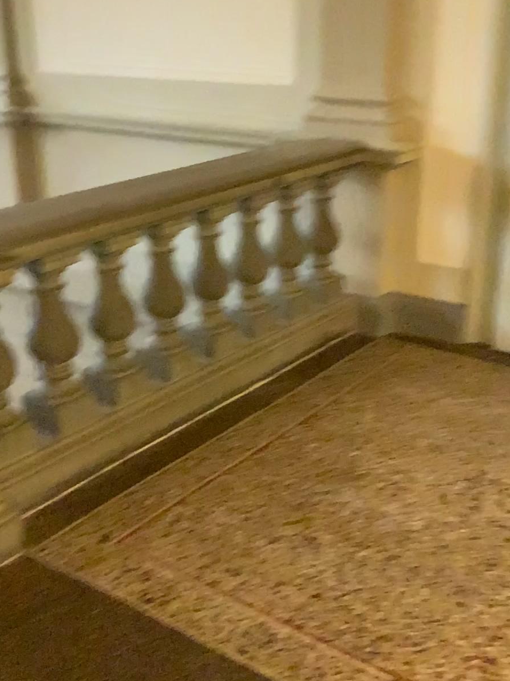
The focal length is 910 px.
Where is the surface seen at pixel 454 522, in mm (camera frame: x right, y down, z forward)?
(616, 559, 2838)

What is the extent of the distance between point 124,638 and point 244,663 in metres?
0.32

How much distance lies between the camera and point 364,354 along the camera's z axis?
4.13 meters

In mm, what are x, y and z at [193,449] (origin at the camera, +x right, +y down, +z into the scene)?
(-225, 394, 3303)

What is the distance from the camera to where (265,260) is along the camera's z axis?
156 inches

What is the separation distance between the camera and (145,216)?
2.97 m

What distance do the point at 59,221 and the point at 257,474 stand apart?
1096mm

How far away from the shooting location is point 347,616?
2416 millimetres

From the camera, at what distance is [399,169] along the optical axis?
164 inches

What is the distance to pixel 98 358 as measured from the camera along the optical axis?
3.28m

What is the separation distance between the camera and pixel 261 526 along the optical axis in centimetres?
282

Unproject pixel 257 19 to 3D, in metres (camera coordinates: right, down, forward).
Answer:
(0.01, -1.58, 4.46)

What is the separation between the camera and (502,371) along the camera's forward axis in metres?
3.92

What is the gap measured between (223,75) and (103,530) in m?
2.69

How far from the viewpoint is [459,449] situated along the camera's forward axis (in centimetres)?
328

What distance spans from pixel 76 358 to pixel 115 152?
1.99 meters

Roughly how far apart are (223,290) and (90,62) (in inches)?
74.7
